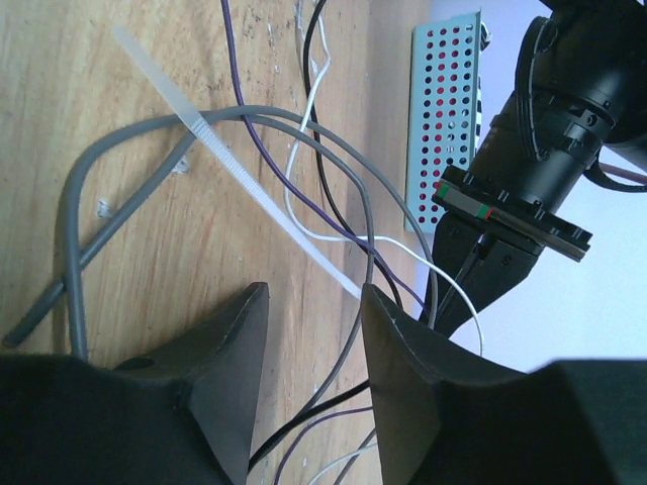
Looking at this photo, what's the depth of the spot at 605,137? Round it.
about 0.22 meters
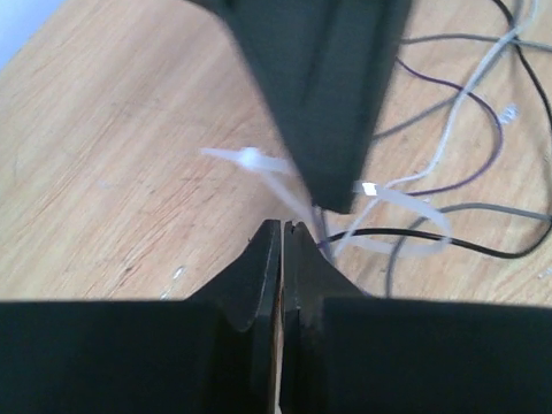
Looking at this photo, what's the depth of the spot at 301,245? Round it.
about 0.12 meters
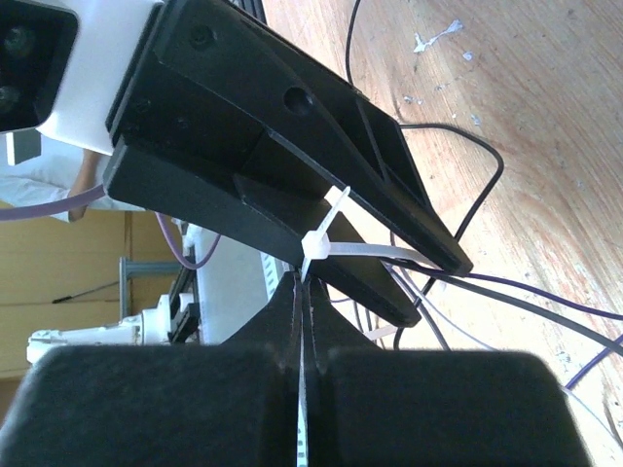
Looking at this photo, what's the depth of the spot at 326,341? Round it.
about 0.08 meters
